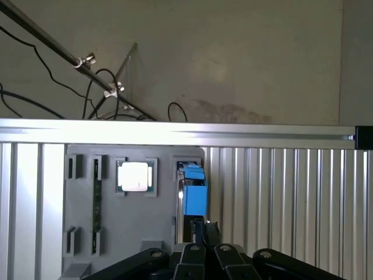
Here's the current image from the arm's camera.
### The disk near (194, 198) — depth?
20.0 cm

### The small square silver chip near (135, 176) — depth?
33.3 cm

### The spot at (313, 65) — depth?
123.3 cm

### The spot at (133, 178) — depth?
33.3 cm

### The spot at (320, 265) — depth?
36.9 cm

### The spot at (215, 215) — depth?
36.1 cm

